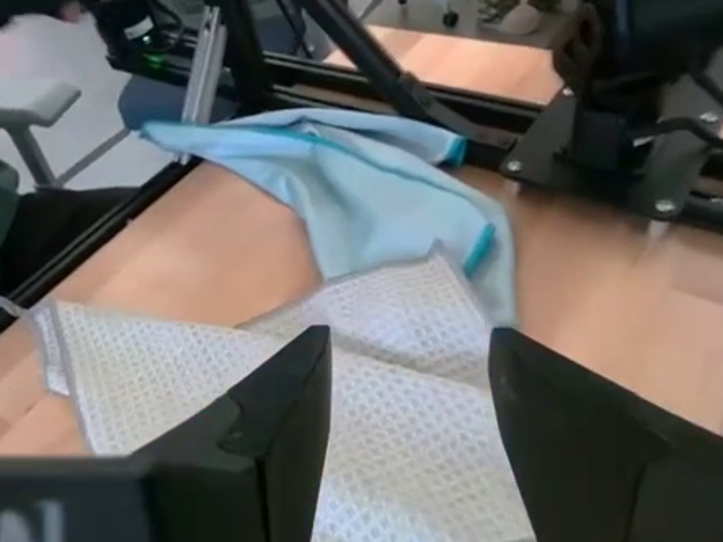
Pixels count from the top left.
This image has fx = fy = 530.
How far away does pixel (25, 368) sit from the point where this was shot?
16.1 in.
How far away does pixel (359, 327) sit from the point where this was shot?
14.0 in.
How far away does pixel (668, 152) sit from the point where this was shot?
15.0 in.
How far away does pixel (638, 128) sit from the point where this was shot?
13.9 in.
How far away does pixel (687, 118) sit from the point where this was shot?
14.4 in.
